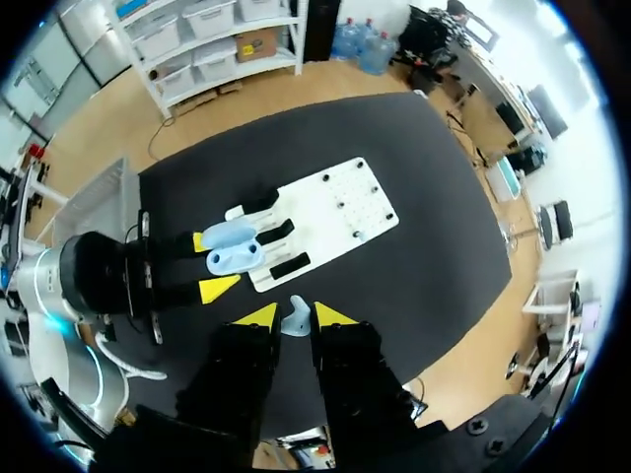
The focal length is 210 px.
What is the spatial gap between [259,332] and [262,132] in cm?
42.6

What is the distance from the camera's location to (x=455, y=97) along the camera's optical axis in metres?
1.529

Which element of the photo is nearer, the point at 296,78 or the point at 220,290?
the point at 220,290

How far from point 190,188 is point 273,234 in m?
0.204

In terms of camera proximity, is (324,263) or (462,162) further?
(462,162)

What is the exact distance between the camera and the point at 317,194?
1.248ft

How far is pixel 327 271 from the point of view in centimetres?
35.9

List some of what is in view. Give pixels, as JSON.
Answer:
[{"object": "small pale blue earbud", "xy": [296, 321]}, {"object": "grey box", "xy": [93, 201]}]

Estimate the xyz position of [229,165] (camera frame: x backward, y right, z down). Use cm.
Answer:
(-39.0, -14.9, -13.2)

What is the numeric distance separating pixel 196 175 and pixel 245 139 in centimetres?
12.8

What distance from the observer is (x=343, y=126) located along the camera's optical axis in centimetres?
42.8

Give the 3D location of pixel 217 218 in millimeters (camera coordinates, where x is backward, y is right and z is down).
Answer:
(-366, -159, -22)

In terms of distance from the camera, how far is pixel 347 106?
444 mm

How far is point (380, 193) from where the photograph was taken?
0.390m

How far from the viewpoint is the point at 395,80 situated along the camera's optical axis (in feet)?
4.866

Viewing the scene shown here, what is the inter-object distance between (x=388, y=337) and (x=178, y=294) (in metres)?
0.363

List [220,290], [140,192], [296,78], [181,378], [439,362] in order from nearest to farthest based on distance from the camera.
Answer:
1. [220,290]
2. [181,378]
3. [140,192]
4. [439,362]
5. [296,78]

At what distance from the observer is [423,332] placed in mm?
344
